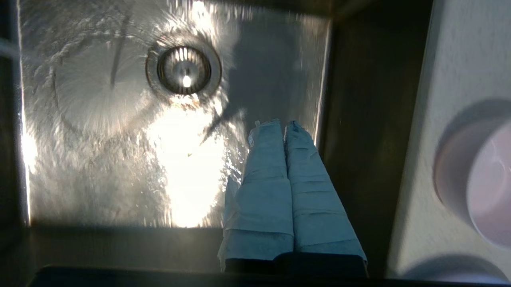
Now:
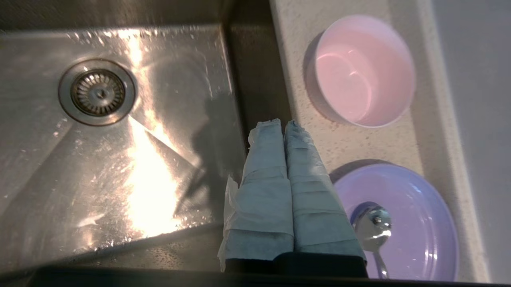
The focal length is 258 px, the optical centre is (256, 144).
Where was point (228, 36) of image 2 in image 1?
[335, 33]
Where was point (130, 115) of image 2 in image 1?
[209, 100]
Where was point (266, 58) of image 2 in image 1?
[389, 103]
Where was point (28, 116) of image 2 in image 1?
[115, 81]
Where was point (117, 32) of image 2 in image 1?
[217, 6]
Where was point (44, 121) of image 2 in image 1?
[128, 90]
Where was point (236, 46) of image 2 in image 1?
[345, 57]
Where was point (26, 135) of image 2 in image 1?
[110, 100]
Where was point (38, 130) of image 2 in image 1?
[122, 98]
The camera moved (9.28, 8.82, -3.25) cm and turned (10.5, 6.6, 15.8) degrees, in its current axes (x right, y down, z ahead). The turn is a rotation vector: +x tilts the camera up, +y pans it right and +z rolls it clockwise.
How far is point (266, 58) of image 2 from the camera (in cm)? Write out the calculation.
In image 1: (389, 103)
Lens distortion: small
Corrected for the turn = (389, 103) rotated by (-10.5, -6.6, -15.8) degrees = (343, 123)
Disparity in x = 343 − 266 = 77 px
Pixels from centre = 343 − 256 = 87 px
Depth = (focal length × move right − pixels from centre × move ahead) / disparity = (258 × 9.28 − 87 × (-3.25)) / 77 = (2394.24 − (-282.75)) / 77 = 2676.99 / 77 = 34.8 cm
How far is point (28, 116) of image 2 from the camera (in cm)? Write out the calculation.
In image 1: (115, 81)
Lens distortion: small
Corrected for the turn = (115, 81) rotated by (-10.5, -6.6, -15.8) degrees = (70, 173)
Disparity in y = 173 − 116 = 57 px
Pixels from centre = 173 − 144 = 29 px
Depth = (focal length × move down − pixels from centre × move ahead) / disparity = (258 × 8.82 − 29 × (-3.25)) / 57 = (2275.56 − (-94.25)) / 57 = 2369.81 / 57 = 41.6 cm
